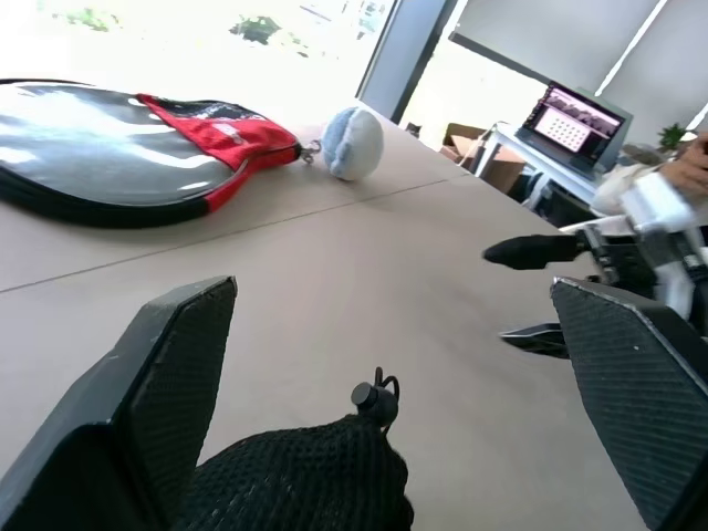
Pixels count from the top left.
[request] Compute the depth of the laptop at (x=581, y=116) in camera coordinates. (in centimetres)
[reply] In this image, the depth of the laptop at (x=581, y=116) is roughly 153.2 centimetres.
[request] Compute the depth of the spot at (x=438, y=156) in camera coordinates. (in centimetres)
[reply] In this image, the depth of the spot at (x=438, y=156) is roughly 69.3 centimetres.
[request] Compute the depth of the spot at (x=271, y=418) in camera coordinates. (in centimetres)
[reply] In this image, the depth of the spot at (x=271, y=418) is roughly 19.9 centimetres.
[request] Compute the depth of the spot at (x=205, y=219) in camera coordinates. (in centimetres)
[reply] In this image, the depth of the spot at (x=205, y=219) is roughly 31.5 centimetres.
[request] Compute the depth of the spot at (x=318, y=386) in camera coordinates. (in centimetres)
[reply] In this image, the depth of the spot at (x=318, y=386) is roughly 23.4 centimetres.
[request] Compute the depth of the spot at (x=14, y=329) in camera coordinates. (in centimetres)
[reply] In this image, the depth of the spot at (x=14, y=329) is roughly 18.9 centimetres.
